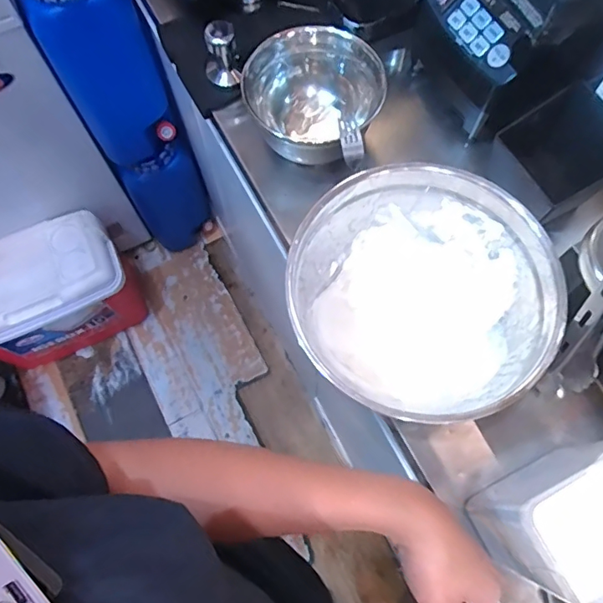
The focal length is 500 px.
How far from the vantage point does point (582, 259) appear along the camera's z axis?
435mm

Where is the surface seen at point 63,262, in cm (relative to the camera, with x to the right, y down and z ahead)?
(-53.7, -8.9, 113.4)

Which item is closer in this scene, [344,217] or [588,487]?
[588,487]

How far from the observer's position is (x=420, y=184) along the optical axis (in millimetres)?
527

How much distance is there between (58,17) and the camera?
2.519ft

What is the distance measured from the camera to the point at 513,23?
1.758 feet

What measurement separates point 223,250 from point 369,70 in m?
0.937

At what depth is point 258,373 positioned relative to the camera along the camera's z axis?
1.349m

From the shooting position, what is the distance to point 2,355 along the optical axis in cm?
117.4

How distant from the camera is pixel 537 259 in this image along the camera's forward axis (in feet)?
1.608

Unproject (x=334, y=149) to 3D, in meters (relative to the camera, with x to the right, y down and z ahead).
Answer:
(0.040, -0.186, 0.617)

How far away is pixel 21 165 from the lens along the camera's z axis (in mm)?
1052

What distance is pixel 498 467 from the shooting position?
0.541 meters

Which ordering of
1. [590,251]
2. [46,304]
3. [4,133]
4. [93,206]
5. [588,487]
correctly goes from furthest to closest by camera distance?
1. [93,206]
2. [46,304]
3. [4,133]
4. [590,251]
5. [588,487]

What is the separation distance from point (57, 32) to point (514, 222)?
0.754m

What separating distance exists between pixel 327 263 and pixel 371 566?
90.1cm

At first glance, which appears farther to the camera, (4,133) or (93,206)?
(93,206)

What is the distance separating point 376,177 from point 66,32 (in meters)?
0.625

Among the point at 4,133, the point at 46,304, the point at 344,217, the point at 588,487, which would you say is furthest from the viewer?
the point at 46,304

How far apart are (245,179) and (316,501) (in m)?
0.527

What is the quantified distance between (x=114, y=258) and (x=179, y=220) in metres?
0.324

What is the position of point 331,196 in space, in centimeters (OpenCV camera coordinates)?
(3.0, -10.3, 49.8)

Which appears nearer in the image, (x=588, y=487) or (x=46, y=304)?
(x=588, y=487)
